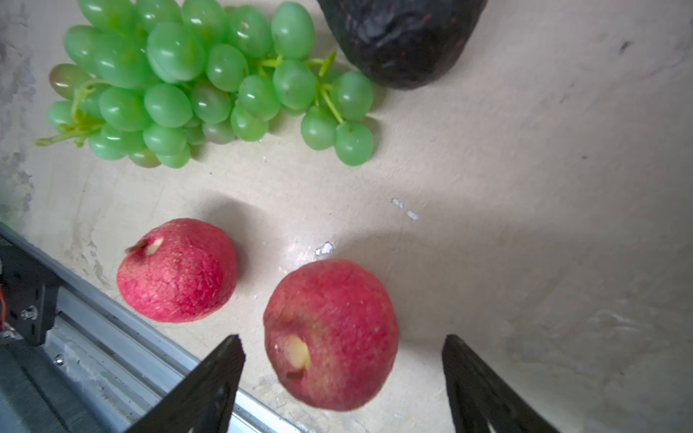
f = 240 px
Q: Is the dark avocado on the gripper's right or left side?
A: right
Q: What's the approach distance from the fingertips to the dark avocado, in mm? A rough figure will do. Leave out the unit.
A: 32
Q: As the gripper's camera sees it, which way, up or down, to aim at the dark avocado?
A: up
